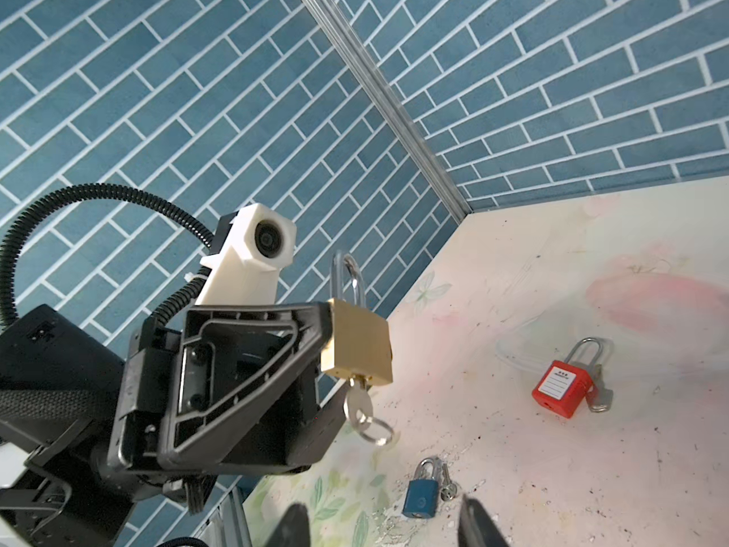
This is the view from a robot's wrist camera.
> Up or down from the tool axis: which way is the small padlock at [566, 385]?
The gripper should go down.
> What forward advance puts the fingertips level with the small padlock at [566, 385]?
About 24 centimetres along the axis.
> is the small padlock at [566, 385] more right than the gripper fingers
yes
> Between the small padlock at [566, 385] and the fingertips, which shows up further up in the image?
The small padlock at [566, 385] is further up in the image.
